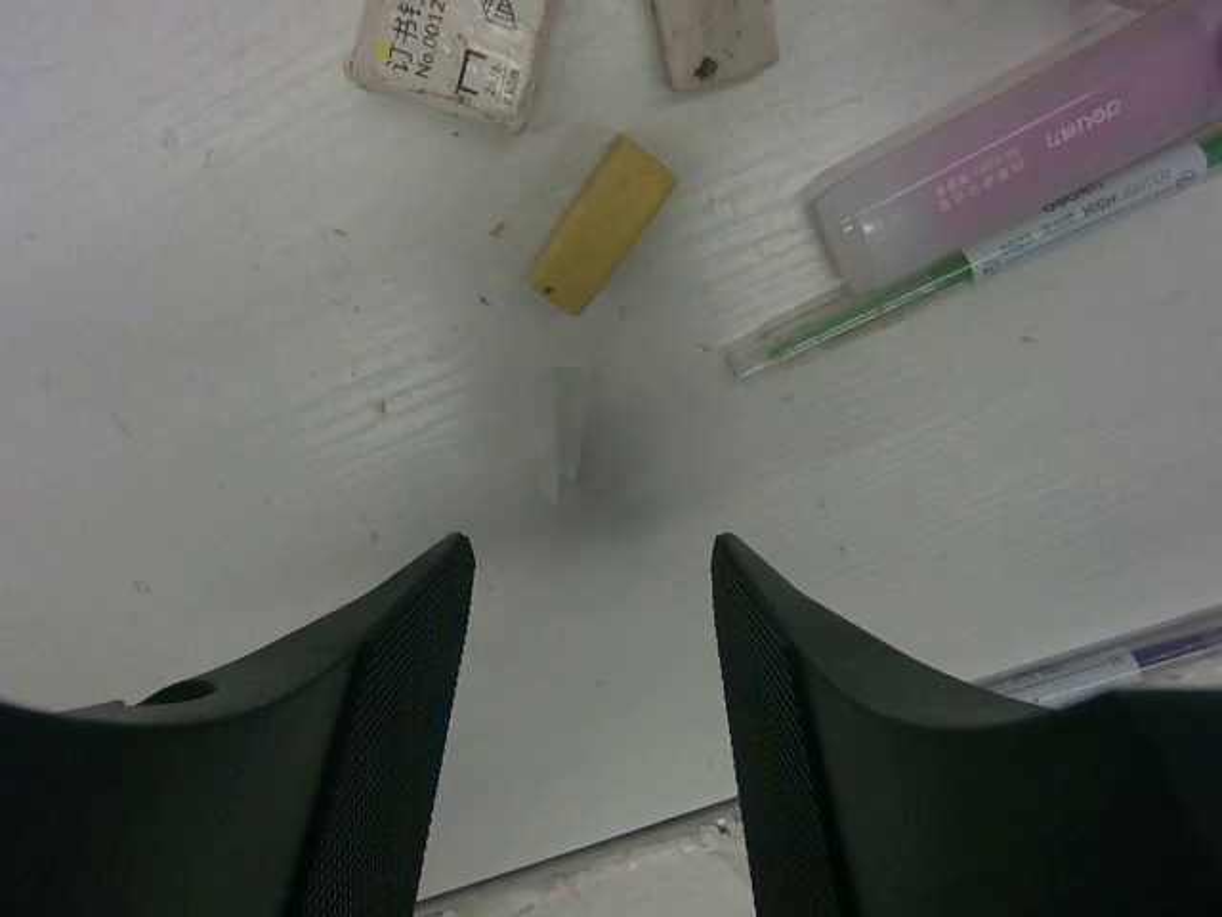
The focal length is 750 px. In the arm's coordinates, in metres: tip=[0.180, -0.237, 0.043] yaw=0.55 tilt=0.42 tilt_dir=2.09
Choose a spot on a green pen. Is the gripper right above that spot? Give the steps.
Green pen: pixel (1173, 170)
Where the gripper would land: (586, 494)
Error right in the image ≈ 0.123 m
Error up in the image ≈ 0.077 m
Image right, in the arm's axes = (cos(yaw), sin(yaw)) = (cos(0.55), sin(0.55)) = (0.853, 0.523)
Image up, in the arm's axes = (-sin(yaw), cos(yaw)) = (-0.523, 0.853)
Move = error right × image right + error up × image up = 0.123 × (0.853, 0.523) + 0.077 × (-0.523, 0.853) = (0.065, 0.130) m
New position = tip + move = (0.180, -0.237) + (0.065, 0.130) = (0.245, -0.107) m
Length of the move = √(0.065² + 0.130²) = 0.145 m
Lined up (within 0.02 m)? 0.145 ≥ 0.02, so no
